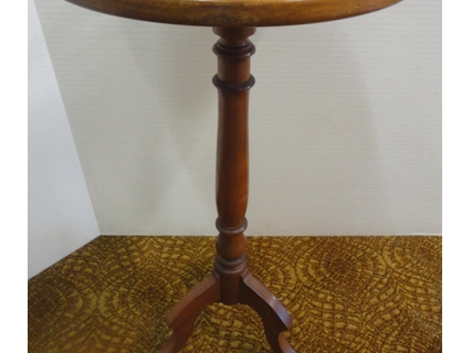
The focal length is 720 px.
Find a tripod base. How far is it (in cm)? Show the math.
Pixel: (247, 297)
Edges: (167, 323), (289, 325)
Apparent size = sqrt((289 - 167)**2 + (325 - 323)**2) = 122 px
Real size ~ 20.7 cm
Depth = focal length * real size / apparent size = 720 * 20.7 / 122 = 122.2 cm
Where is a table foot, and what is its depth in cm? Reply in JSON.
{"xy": [274, 325], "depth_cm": 121.7}
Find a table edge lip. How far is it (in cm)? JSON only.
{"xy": [201, 6], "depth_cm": 82.6}
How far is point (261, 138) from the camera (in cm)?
145.4
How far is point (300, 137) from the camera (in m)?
1.45
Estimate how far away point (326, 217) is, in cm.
155.4
